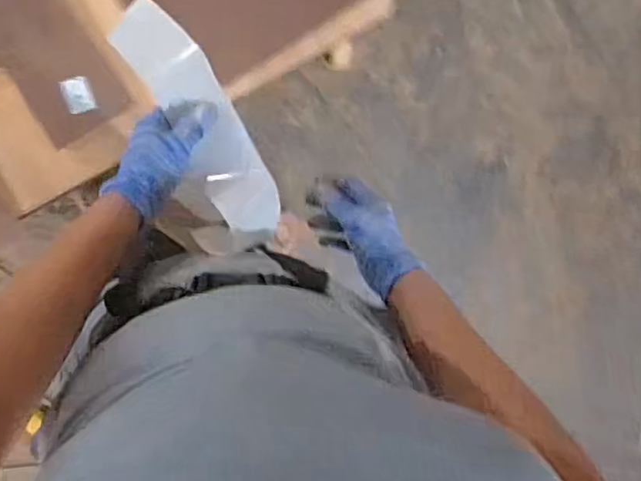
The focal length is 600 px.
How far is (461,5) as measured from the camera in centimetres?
137.4

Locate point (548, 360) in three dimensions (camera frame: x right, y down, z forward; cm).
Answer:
(53.0, 26.8, 155.2)

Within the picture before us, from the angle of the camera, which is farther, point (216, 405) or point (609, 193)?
point (609, 193)

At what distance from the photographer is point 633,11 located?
1346mm

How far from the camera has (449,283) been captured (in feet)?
4.810

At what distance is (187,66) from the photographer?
528mm

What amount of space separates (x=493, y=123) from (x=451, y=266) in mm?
341

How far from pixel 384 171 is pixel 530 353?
0.554 m

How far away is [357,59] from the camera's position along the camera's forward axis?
131.0 centimetres

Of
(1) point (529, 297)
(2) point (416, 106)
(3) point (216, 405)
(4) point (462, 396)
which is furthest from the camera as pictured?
(1) point (529, 297)

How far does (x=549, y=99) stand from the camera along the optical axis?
56.59 inches

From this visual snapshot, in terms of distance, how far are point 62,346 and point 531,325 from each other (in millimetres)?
1295

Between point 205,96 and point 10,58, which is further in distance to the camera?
point 10,58

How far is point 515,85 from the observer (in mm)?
1399

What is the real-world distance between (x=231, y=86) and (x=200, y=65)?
561 millimetres

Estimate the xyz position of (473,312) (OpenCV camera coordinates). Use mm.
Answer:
(347, 154, 1484)

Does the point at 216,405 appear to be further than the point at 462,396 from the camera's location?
No

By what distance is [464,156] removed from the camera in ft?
4.532

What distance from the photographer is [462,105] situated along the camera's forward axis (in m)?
1.345

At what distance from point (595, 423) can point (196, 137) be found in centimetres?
137.5

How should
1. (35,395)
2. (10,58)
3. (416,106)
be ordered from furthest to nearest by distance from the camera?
(416,106) > (10,58) > (35,395)

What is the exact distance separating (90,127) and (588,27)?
3.668 feet

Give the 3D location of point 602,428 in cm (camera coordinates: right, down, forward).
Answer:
(64.2, 41.6, 155.6)
